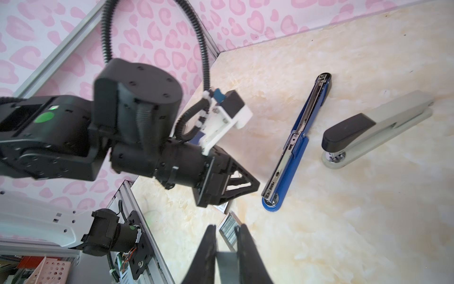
(1) Farther one, the small pale stapler seen at (358, 134) or the blue stapler seen at (275, 191)?
Options: the blue stapler | the small pale stapler
Solution: the blue stapler
(2) Measure longest side of the blue stapler seen at (275, 191).
Options: 11 inches | 21 inches
Solution: 11 inches
(3) Can the hand, opened 4 inches, get around the blue stapler seen at (275, 191)?
Options: No | Yes
Solution: Yes
